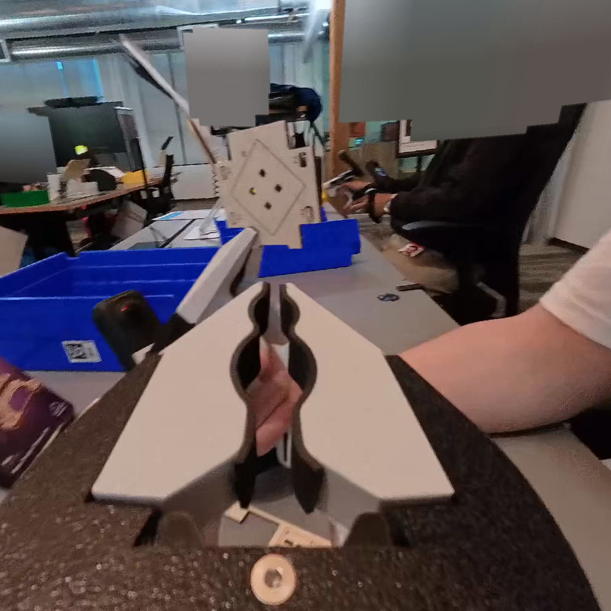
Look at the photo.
the grey table @ (399, 304) vs the blue bin @ (83, 299) nearer = The blue bin
3D dist point (354, 153) to the grey table @ (399, 304) = 3677 millimetres
point (279, 217) depth from viewpoint = 185 millimetres
closer one (the square wooden plate @ (265, 187), point (321, 260)) = The square wooden plate @ (265, 187)
depth order point (201, 527) vs point (354, 153) - farther = Point (354, 153)
point (512, 189) depth = 1072 millimetres
camera distance difference point (585, 243) vs point (116, 491) = 3387 millimetres
